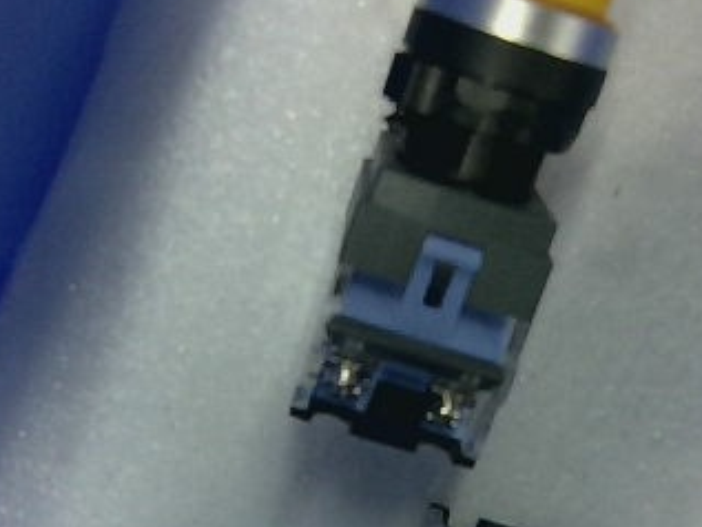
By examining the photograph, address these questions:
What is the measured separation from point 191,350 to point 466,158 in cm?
6.4

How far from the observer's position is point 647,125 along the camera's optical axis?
0.575ft

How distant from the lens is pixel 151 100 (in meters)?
0.175

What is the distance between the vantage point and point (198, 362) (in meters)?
0.182

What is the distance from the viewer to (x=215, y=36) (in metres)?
0.173

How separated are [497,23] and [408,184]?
2.5 centimetres

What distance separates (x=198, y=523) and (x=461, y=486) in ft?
0.160

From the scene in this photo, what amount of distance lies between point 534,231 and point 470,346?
19 millimetres

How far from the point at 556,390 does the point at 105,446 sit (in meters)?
0.082

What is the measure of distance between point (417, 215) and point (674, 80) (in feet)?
0.196

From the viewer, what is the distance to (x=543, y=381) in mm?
183

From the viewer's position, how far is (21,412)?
18.3 centimetres

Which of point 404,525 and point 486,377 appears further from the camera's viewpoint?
point 404,525

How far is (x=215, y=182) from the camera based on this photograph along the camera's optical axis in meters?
0.177

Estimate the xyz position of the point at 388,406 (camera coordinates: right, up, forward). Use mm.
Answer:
(6, -21, 150)

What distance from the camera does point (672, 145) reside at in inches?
6.92

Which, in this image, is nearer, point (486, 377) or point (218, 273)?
point (486, 377)

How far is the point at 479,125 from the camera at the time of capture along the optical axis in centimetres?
14.4

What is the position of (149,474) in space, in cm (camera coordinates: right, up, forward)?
(-3.6, -3.8, 18.5)

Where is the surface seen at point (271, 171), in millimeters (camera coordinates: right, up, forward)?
(-14, 16, 176)

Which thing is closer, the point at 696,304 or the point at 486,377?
the point at 486,377
